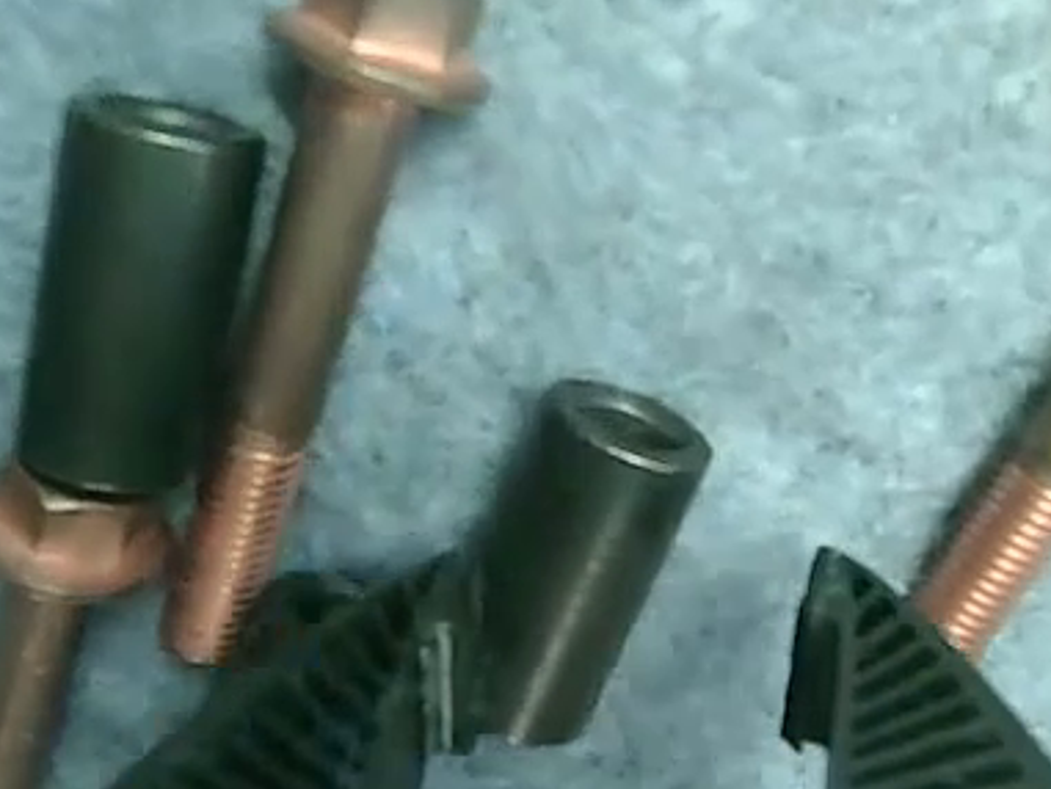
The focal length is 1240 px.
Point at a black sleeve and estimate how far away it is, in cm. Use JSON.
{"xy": [594, 561], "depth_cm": 11.9}
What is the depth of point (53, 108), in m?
0.120
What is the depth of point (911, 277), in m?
0.126
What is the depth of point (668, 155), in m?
0.122
